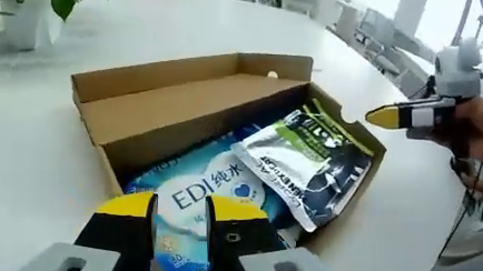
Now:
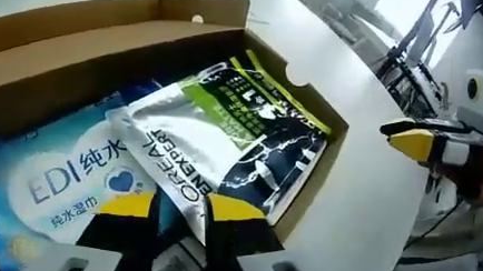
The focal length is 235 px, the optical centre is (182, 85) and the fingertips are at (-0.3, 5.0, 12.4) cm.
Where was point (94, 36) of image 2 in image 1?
[198, 89]
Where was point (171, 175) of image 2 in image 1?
[276, 183]
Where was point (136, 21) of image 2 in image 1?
[225, 75]
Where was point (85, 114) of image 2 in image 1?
[211, 147]
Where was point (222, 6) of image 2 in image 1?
[291, 64]
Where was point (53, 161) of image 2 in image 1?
[192, 180]
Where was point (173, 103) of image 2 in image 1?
[270, 139]
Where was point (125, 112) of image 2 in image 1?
[241, 146]
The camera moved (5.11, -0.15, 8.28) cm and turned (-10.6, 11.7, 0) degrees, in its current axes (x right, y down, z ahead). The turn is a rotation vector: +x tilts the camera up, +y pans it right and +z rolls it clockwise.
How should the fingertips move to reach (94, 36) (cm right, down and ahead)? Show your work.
Same point in image 1: (198, 89)
Lens distortion: too large to triangulate
Depth ≈ 23.5 cm
Right of the camera ≈ -9.4 cm
Down from the camera ≈ -5.3 cm
Offset = (right, down, depth) − fingertips = (-9.4, -5.3, 23.5) − (-0.3, 5.0, 12.4) = (-9.1, -10.3, 11.1) cm
Would closing now pinch that exact spot? no
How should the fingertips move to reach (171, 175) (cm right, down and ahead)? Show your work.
Same point in image 1: (276, 183)
Lens distortion: too large to triangulate
Depth ≈ 13.3 cm
Right of the camera ≈ -0.6 cm
Down from the camera ≈ 5.4 cm
Offset = (right, down, depth) − fingertips = (-0.6, 5.4, 13.3) − (-0.3, 5.0, 12.4) = (-0.3, 0.4, 0.9) cm
Would closing now pinch that exact spot? maybe
